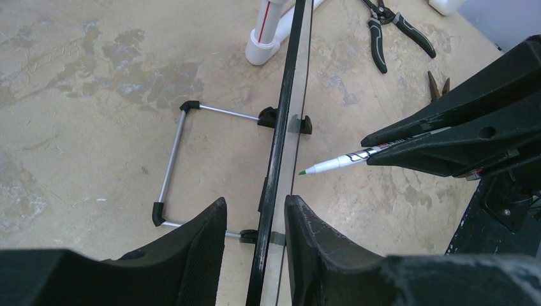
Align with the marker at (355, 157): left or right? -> right
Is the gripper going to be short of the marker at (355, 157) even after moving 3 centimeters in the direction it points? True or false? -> true
